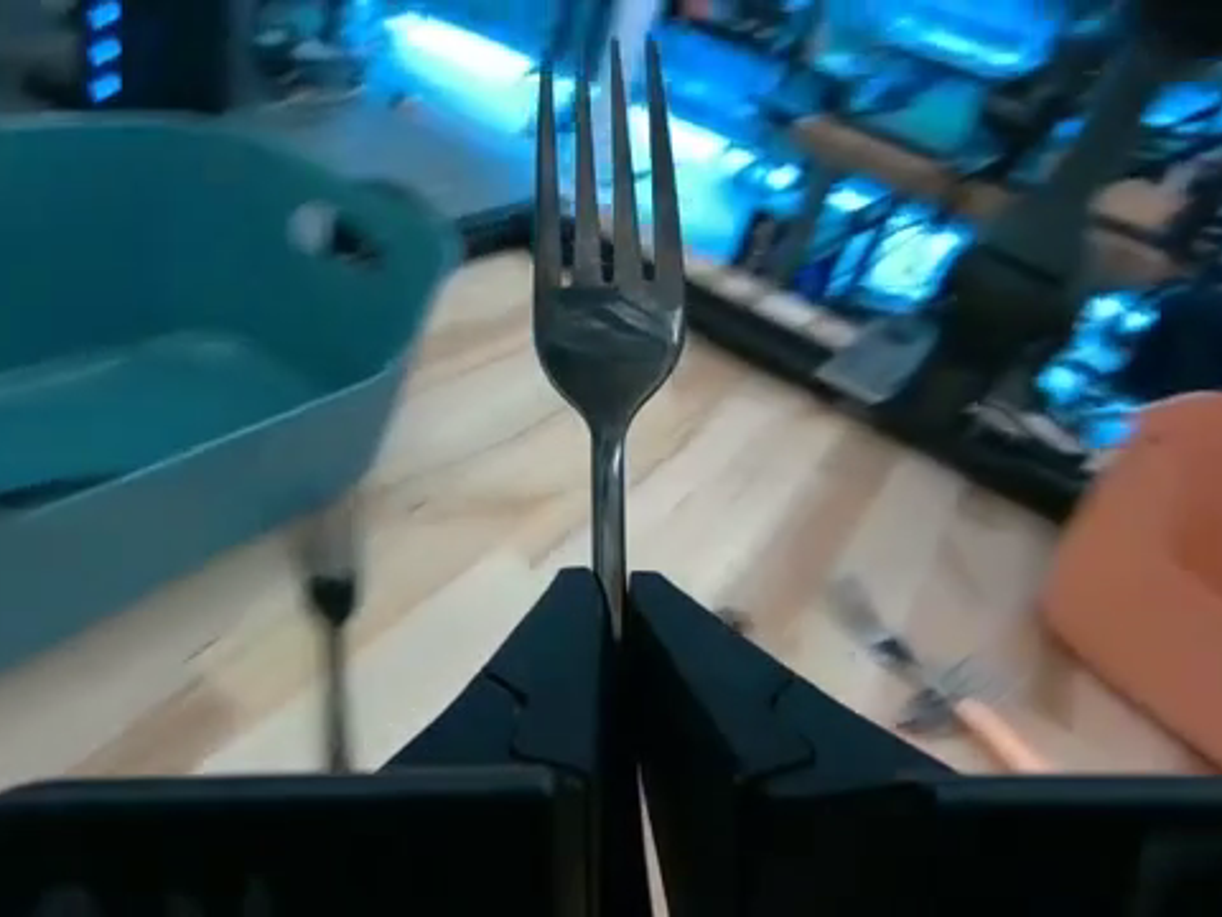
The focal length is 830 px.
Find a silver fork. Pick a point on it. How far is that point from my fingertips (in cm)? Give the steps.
Where the fingertips would meet: at (614, 610), depth ~ 11.0 cm
Silver fork: at (607, 319), depth ~ 11.6 cm
Forward = object depth - fingertip depth = 11.6 - 11.0 = 0.6 cm
Right of the fingertips ~ 0.0 cm
Down from the fingertips ~ -4.0 cm
Total distance = sqrt(forward**2 + right**2 + down**2) = sqrt(0.6**2 + 0.0**2 + (-4.0)**2) = 4.0 cm
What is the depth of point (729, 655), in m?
0.079
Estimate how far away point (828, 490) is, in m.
0.512
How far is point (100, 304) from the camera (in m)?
0.407
